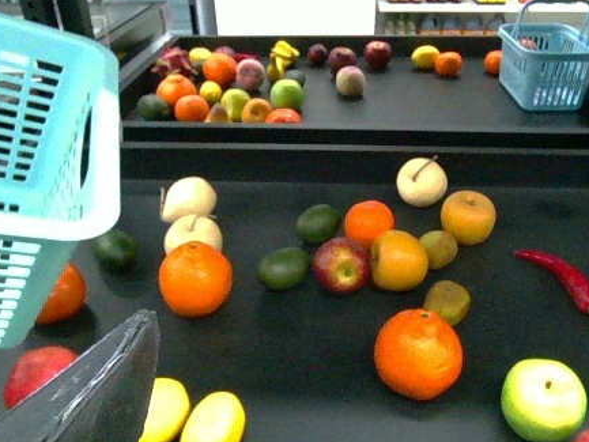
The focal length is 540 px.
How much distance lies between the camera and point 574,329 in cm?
68.6

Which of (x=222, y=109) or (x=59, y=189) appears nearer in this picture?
(x=59, y=189)

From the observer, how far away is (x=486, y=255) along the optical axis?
0.837 metres

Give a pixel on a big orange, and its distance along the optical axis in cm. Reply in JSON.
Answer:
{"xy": [421, 354], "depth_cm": 57.2}

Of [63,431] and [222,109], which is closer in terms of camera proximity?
[63,431]

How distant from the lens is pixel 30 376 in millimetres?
568

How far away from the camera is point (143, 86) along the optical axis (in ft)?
5.210

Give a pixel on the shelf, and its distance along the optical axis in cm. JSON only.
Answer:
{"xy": [331, 420], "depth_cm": 58.8}

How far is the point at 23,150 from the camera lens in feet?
2.000

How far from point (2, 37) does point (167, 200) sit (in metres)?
0.412

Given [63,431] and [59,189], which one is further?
[59,189]

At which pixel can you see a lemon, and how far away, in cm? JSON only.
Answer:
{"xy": [214, 433], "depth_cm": 53.6}

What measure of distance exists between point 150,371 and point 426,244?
0.744 metres

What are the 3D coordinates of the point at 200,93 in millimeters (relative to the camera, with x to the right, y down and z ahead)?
(-257, -354, 1508)

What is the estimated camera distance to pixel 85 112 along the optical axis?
55.2 cm

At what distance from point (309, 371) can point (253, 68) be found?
3.768ft

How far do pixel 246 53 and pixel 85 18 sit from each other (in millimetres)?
1013

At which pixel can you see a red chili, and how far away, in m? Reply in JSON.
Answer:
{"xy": [563, 278], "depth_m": 0.761}

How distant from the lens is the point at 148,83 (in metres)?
1.617

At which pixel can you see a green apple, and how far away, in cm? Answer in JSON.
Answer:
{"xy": [546, 400], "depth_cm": 52.4}

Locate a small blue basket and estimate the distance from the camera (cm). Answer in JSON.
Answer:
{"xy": [551, 63], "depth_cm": 139.7}

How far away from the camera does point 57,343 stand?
0.709m

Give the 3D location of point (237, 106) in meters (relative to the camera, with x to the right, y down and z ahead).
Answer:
(-0.141, -0.285, 1.359)
